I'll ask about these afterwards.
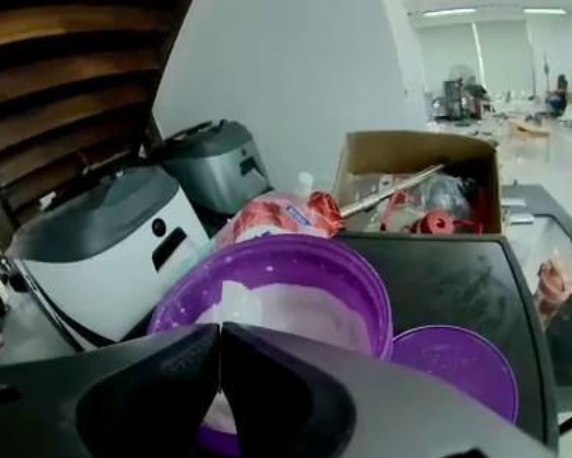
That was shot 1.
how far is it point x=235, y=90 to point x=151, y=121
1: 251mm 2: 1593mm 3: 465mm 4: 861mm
4: 861mm

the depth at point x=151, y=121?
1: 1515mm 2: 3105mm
1: 1515mm

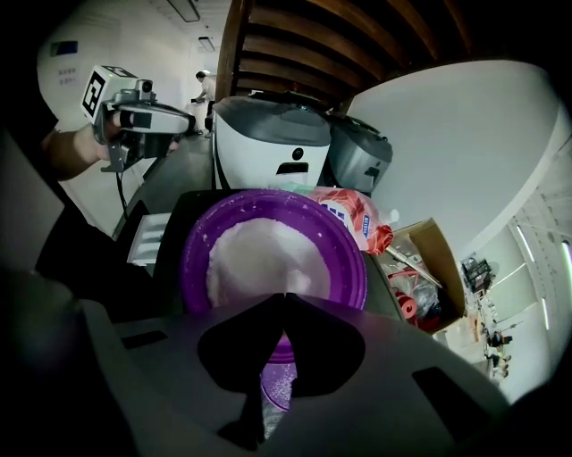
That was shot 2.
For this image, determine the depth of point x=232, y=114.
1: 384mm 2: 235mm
1: 384mm

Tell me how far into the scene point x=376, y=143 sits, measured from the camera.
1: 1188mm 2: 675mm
2: 675mm

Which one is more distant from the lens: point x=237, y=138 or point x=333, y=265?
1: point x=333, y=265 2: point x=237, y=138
2: point x=237, y=138

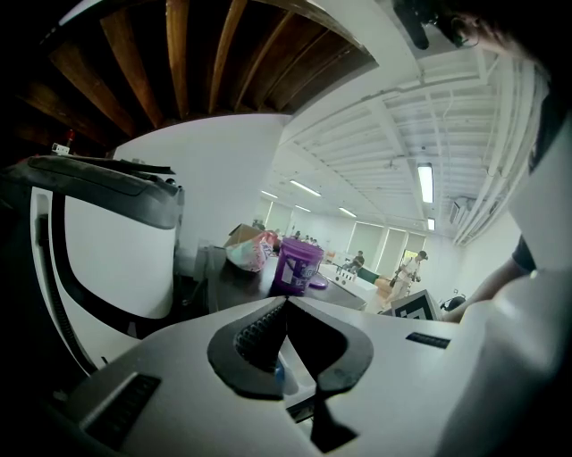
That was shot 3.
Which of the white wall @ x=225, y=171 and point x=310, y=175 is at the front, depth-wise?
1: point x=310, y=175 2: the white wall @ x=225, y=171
2: the white wall @ x=225, y=171

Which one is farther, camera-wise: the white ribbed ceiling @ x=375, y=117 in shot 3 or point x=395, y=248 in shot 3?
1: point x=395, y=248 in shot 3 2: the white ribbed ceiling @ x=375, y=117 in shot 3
1: point x=395, y=248 in shot 3

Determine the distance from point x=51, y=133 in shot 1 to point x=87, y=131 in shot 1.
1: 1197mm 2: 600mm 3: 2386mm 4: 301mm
4: 301mm

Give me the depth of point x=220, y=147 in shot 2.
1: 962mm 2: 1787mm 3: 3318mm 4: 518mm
4: 518mm

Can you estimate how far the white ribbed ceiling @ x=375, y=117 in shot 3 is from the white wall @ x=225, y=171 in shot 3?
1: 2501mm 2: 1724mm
2: 1724mm

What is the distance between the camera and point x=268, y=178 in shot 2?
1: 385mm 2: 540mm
2: 540mm

